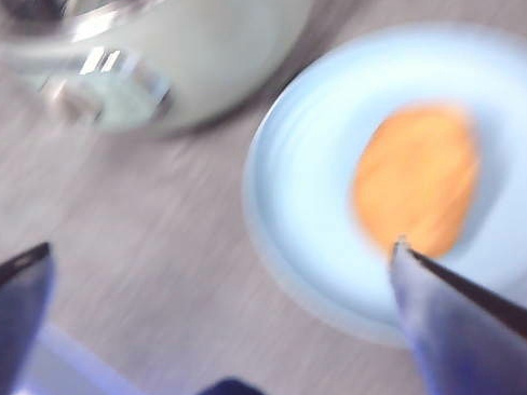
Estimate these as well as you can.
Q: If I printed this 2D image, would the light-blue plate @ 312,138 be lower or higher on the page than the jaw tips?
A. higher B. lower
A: A. higher
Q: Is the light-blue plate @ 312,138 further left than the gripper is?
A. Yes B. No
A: B. No
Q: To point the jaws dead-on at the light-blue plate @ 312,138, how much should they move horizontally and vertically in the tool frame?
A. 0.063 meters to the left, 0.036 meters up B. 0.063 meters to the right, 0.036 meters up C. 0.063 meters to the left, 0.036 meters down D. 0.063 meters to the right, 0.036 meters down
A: D. 0.063 meters to the right, 0.036 meters down
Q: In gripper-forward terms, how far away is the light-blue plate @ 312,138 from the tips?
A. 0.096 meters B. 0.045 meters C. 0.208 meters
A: C. 0.208 meters
